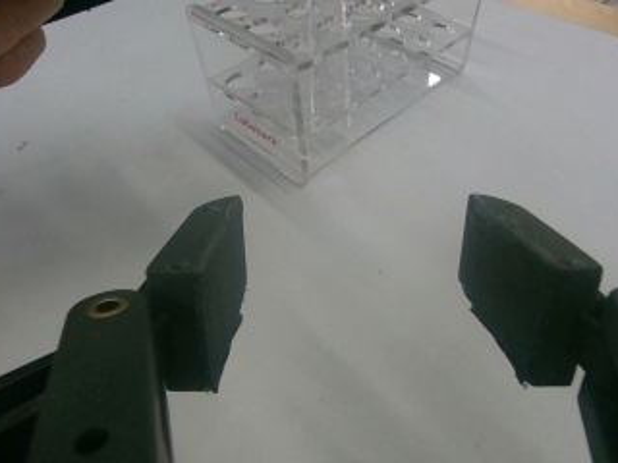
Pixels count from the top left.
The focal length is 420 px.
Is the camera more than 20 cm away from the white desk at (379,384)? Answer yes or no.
No.
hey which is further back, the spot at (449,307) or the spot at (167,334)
Of the spot at (449,307) and the spot at (167,334), the more distant from the viewpoint is the spot at (449,307).
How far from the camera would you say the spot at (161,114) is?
From the viewpoint of this photo, the spot at (161,114) is 27.8 cm away.
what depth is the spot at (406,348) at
In this image, the depth of the spot at (406,348) is roughly 17.0 cm.
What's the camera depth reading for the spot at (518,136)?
The estimated depth of the spot at (518,136) from the camera is 24.5 cm.
